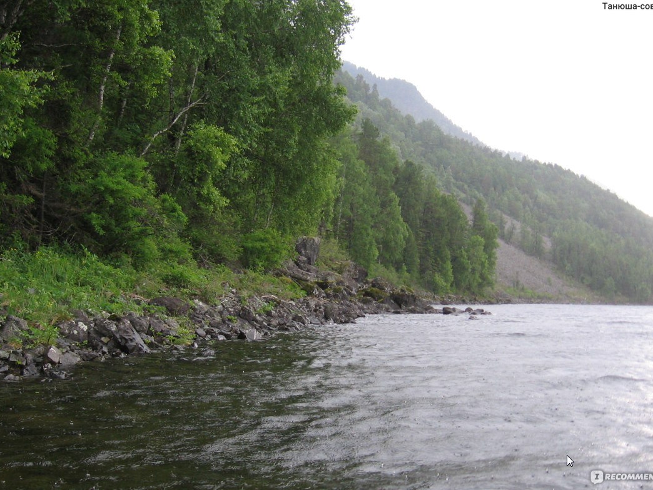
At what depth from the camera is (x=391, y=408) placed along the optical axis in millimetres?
6964

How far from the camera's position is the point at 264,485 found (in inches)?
167

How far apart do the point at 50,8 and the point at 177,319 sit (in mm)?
9675

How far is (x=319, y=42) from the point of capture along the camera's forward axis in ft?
75.4

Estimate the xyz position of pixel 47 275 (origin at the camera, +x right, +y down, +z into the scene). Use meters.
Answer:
(-6.98, 0.77, 12.20)

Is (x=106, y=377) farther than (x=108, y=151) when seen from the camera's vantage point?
No

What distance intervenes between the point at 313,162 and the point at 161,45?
10.2 meters

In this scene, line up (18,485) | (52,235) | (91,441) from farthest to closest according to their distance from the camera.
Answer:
(52,235) → (91,441) → (18,485)

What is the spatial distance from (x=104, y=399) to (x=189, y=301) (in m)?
8.66

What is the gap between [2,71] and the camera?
10.8m

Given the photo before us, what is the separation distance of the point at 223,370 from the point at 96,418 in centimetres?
335

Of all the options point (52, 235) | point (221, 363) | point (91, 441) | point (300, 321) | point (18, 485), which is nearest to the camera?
point (18, 485)

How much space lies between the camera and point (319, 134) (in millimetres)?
24972

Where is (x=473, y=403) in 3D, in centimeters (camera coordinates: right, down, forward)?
(216, 234, 742)

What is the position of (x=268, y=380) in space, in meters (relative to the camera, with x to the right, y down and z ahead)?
(-1.00, 2.31, 8.42)

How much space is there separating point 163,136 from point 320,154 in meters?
8.72

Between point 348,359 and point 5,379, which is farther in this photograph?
point 348,359

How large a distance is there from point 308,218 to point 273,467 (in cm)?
2832

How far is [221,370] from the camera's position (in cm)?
915

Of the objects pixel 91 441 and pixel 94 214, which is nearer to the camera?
pixel 91 441

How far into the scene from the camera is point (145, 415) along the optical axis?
6105 mm

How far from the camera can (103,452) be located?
4.79 metres

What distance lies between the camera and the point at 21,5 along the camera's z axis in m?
13.2
